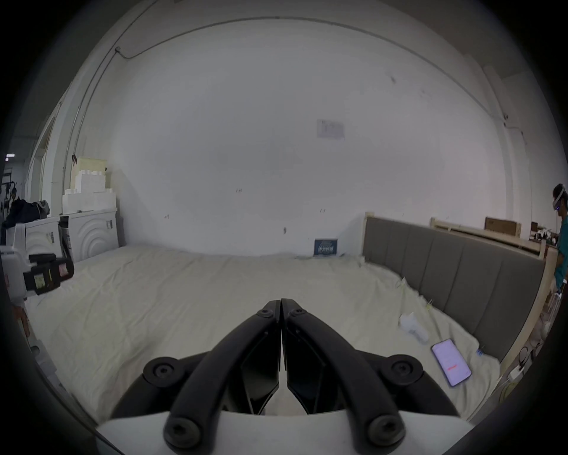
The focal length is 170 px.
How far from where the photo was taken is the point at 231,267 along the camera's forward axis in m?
0.901

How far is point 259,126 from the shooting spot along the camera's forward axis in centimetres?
109.6

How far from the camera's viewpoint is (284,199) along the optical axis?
1.177 m

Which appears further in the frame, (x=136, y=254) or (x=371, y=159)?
(x=371, y=159)

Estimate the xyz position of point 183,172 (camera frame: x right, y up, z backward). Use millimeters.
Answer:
(-798, 434, -1127)

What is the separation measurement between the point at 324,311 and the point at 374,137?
4.333ft

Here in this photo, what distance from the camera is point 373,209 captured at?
119.8 centimetres

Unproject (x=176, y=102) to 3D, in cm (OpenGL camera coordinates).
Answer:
(-97.2, 112.6, -102.3)

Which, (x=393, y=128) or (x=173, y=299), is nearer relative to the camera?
(x=173, y=299)

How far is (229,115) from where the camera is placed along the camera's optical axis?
107.5 cm

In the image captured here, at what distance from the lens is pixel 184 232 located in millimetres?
1189

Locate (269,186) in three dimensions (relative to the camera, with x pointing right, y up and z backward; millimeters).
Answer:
(-107, 295, -1162)

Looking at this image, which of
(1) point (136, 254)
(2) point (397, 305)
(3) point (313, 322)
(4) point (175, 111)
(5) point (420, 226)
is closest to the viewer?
(3) point (313, 322)

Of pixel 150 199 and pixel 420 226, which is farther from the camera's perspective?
pixel 150 199

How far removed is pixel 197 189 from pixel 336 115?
1220 millimetres

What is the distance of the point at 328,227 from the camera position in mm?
1210

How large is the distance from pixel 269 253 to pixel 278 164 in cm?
64.6

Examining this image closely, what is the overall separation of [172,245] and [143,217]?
41.3cm

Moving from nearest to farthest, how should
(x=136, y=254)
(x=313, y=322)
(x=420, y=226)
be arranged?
(x=313, y=322) → (x=420, y=226) → (x=136, y=254)

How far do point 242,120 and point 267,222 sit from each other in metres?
0.813

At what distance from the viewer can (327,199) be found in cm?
118.3

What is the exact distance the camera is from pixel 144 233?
3.881 ft

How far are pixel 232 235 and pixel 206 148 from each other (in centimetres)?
70.3
